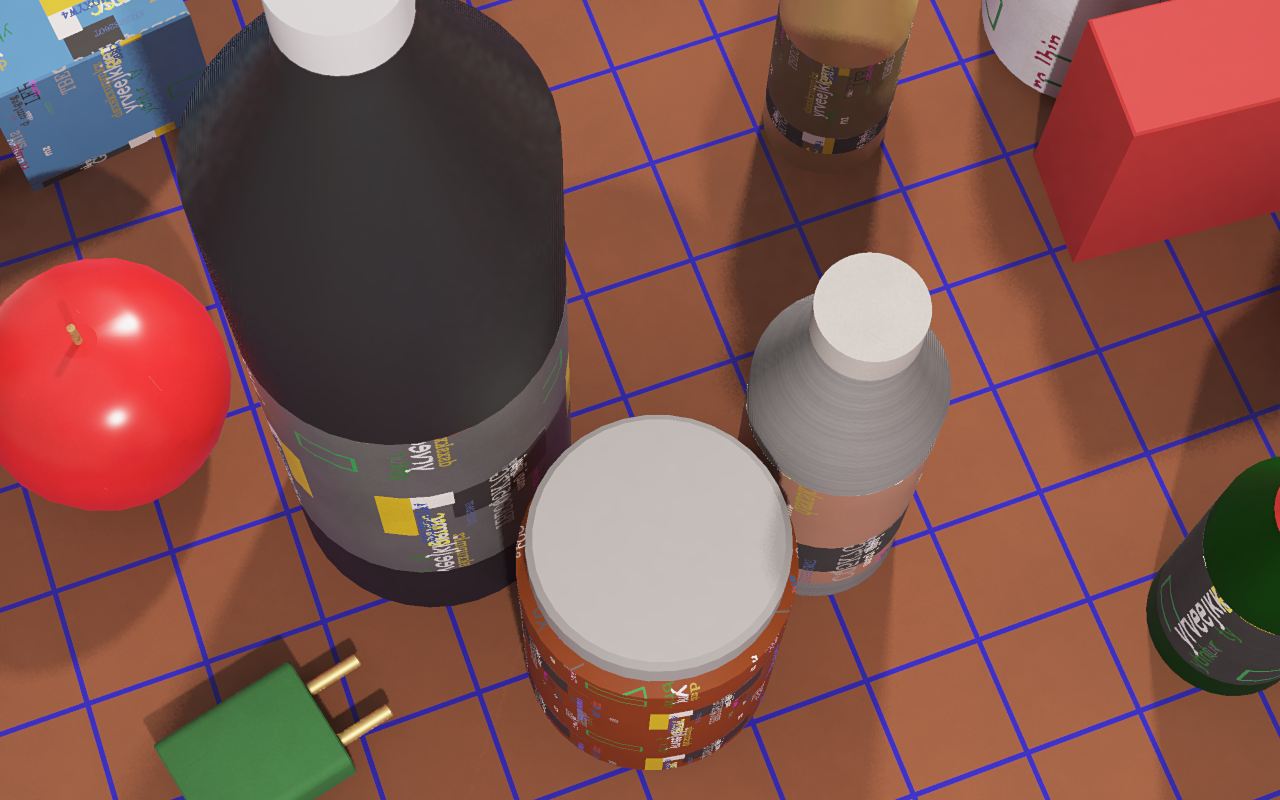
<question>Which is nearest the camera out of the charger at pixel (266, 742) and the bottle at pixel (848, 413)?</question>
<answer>the bottle</answer>
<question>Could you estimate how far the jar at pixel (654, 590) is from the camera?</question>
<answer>59.7cm</answer>
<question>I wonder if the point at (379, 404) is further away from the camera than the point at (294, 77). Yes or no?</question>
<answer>yes</answer>
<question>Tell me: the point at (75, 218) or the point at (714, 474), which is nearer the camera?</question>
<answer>the point at (714, 474)</answer>
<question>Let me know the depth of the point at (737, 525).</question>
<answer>60.4cm</answer>
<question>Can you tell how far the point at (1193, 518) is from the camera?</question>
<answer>73.6cm</answer>
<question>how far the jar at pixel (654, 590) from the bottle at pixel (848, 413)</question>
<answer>6.9cm</answer>
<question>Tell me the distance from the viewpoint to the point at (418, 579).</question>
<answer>69.1cm</answer>
